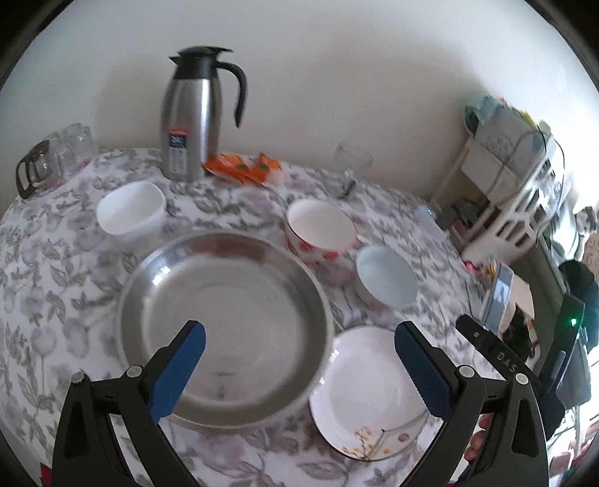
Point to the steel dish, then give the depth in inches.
(225, 322), 10 in
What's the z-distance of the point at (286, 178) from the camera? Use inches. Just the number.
20
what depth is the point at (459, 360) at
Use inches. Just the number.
12
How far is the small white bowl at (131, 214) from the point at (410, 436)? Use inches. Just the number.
21
